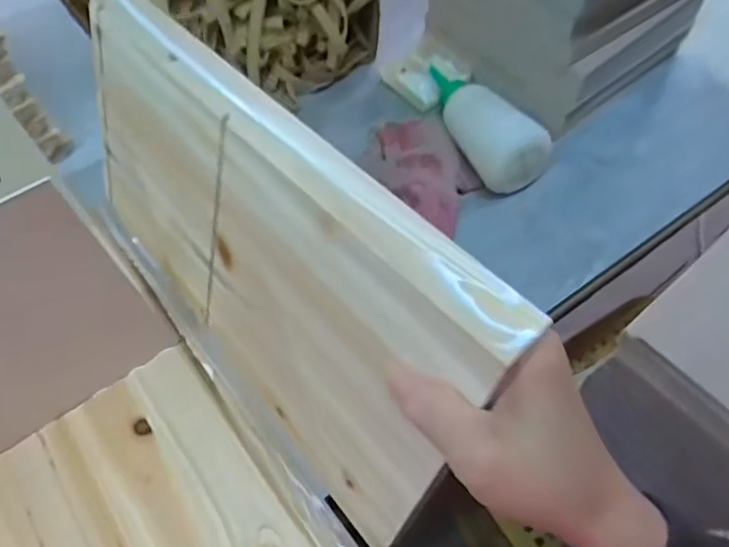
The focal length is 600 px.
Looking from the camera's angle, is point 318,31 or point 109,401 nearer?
point 109,401

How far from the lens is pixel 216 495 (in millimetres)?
404

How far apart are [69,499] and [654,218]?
1.686 ft

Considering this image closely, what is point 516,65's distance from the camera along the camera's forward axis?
0.554 m

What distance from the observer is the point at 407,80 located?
0.622 meters

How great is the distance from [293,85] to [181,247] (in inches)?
9.77

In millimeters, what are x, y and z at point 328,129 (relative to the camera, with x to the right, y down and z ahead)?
(-35, -143, 597)

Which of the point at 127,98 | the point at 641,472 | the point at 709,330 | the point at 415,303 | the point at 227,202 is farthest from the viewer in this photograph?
the point at 709,330

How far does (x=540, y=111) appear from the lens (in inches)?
21.85

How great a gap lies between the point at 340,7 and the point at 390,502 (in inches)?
17.37

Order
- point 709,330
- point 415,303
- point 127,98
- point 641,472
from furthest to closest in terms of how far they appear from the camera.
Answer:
point 709,330, point 641,472, point 127,98, point 415,303

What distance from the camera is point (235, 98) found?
32.9cm

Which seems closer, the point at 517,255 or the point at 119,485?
the point at 119,485

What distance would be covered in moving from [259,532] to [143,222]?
0.243 metres

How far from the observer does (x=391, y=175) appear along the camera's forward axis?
1.730 feet

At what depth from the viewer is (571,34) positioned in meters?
0.484

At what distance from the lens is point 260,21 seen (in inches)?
21.86

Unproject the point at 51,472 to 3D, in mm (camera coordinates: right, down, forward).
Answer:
(-216, 138, 421)

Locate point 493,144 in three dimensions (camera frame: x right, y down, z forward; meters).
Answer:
(0.110, -0.110, 0.512)

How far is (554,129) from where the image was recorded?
551 millimetres

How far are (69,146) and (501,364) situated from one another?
0.504 metres

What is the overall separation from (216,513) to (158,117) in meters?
0.260
